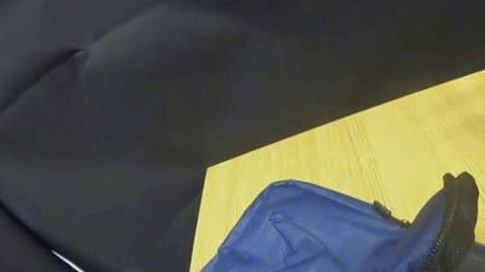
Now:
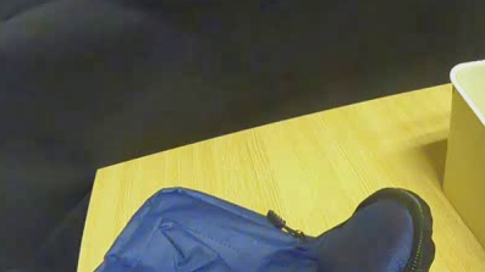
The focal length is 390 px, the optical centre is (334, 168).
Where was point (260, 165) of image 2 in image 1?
[363, 151]
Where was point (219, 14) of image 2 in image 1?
[300, 8]
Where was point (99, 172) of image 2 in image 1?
[209, 171]
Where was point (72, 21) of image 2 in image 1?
[157, 34]
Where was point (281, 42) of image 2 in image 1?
[368, 28]
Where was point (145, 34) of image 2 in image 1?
[233, 37]
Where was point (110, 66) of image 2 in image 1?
[204, 71]
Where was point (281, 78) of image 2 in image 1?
[375, 64]
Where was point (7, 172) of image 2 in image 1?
[118, 179]
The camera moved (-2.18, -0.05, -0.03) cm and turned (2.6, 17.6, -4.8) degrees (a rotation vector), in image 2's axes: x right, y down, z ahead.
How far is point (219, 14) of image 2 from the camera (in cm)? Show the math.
Match in image 1: (300, 8)
Lens distortion: too large to triangulate
Estimated depth: about 47.7 cm
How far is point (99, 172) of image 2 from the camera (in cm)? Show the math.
Match in image 1: (209, 171)
Lens distortion: too large to triangulate
Estimated depth: about 60.4 cm
